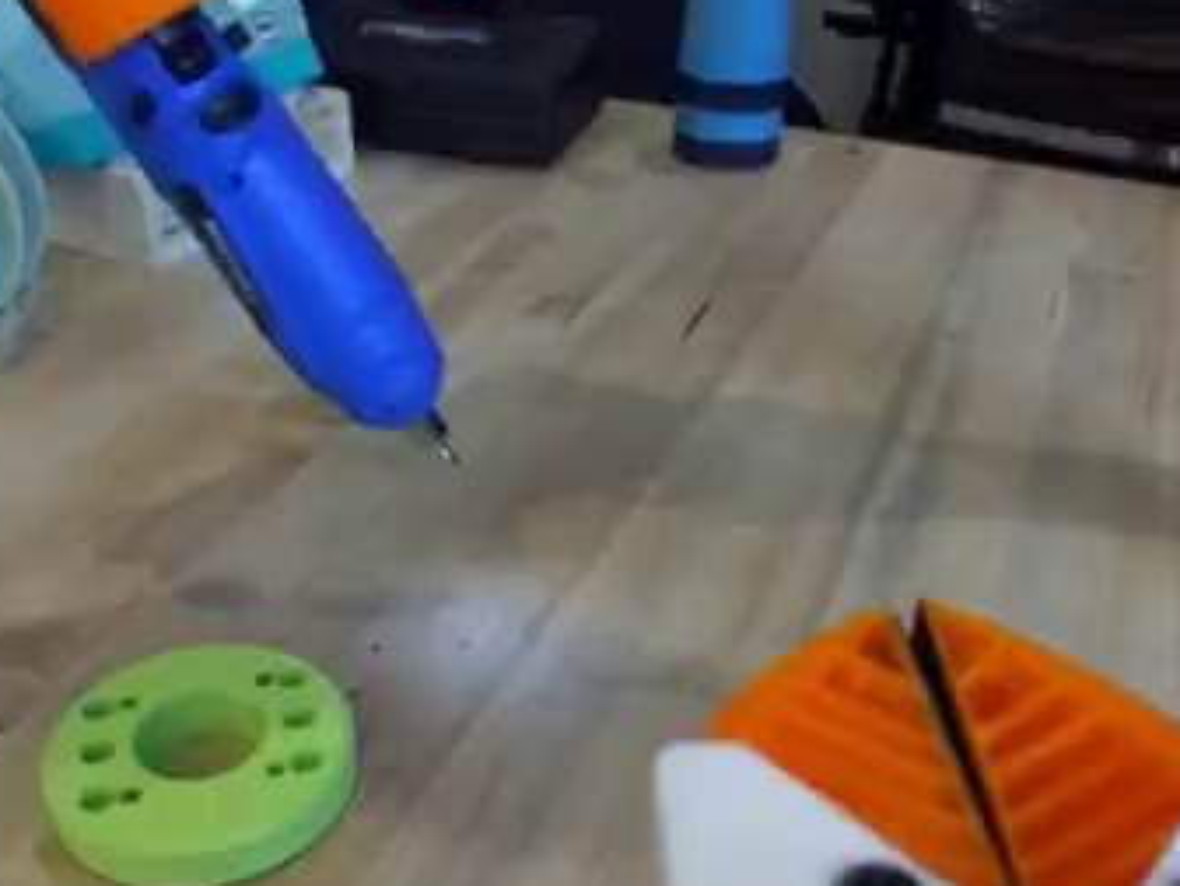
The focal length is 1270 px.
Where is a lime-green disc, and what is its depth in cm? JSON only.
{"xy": [204, 744], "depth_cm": 40.1}
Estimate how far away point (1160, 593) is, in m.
0.492
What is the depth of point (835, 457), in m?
0.565
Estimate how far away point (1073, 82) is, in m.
1.704
